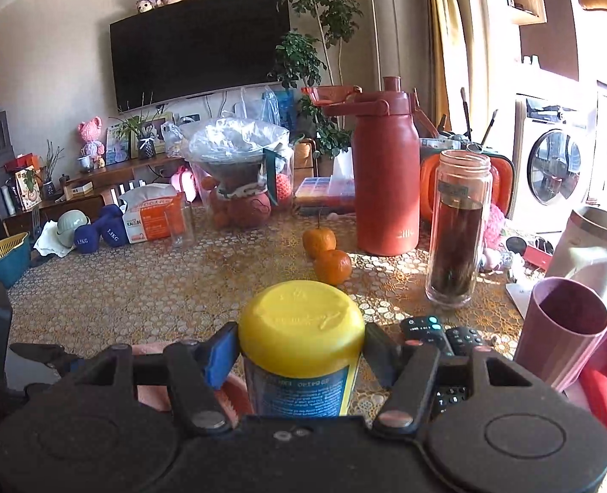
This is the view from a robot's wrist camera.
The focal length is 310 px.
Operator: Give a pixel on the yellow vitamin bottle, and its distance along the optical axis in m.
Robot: <302, 337>, 0.11 m
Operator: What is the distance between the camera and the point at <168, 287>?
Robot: 0.45 m
